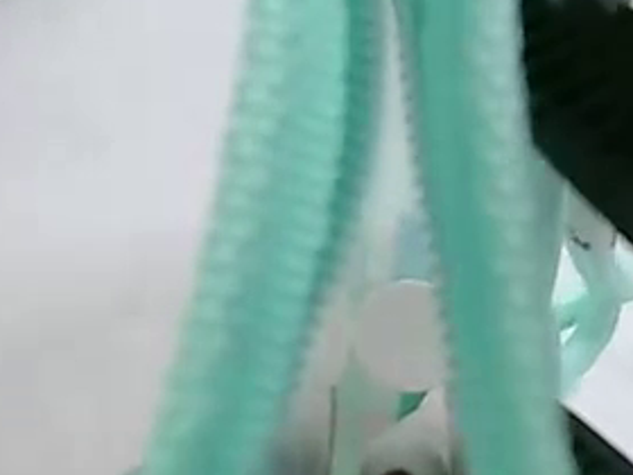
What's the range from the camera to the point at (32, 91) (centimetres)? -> 36.4 centimetres from the camera.
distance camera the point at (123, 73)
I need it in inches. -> It's 14.1 inches away.
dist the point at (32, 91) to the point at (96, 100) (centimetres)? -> roughly 2.5 centimetres
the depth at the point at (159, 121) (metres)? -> The point at (159, 121) sits about 0.343 metres away.
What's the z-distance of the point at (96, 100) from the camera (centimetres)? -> About 35.5 centimetres from the camera.
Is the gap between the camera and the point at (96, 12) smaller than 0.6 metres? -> yes
